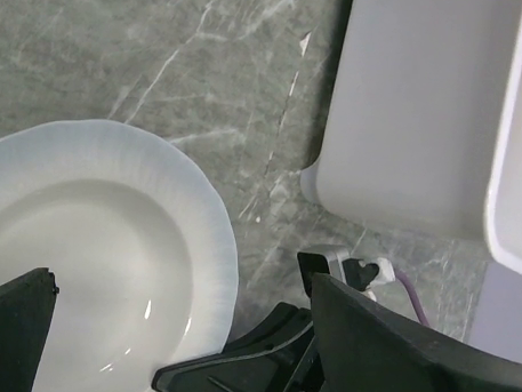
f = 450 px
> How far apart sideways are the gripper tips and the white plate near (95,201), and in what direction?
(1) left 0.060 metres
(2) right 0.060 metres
(1)
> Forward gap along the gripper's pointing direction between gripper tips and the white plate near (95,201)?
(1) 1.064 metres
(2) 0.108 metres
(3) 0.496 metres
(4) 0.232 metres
(2)
